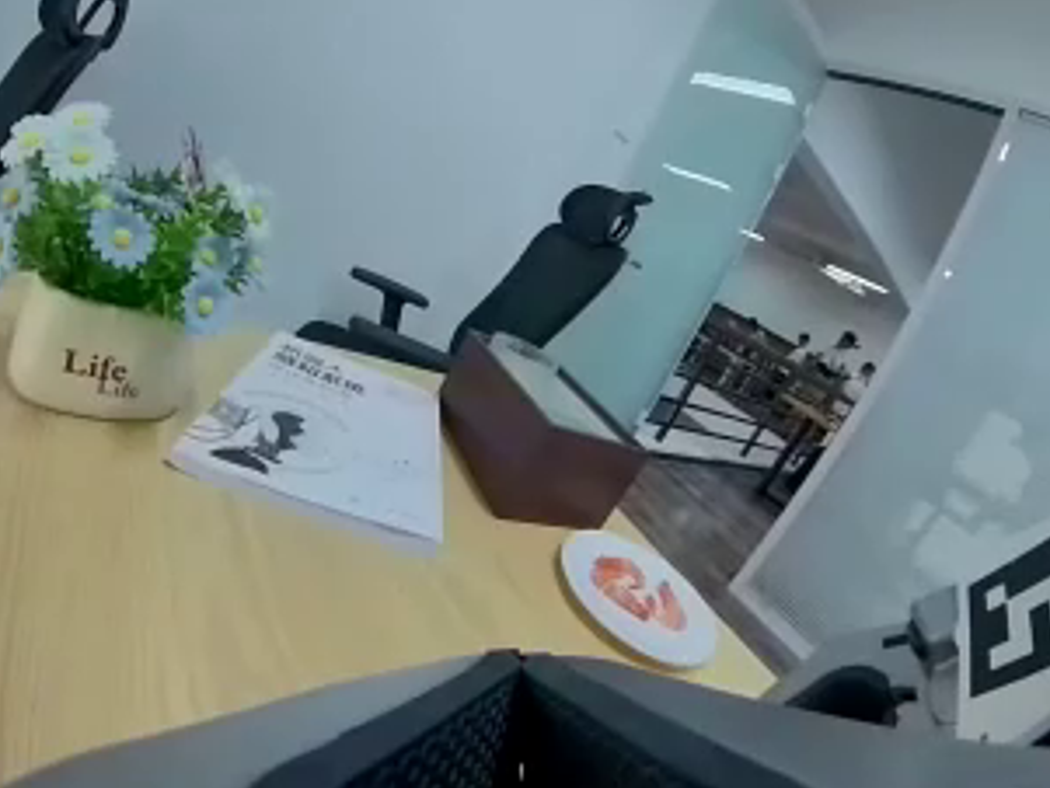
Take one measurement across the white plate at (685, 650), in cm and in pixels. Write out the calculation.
Real span ≈ 15.5 cm
Edge pixels: (573, 535), (704, 665)
Span in pixels = √((704 - 573)² + (665 - 535)²) = 185 px
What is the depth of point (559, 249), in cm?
140.7
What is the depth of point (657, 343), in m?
2.540
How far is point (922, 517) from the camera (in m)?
1.744
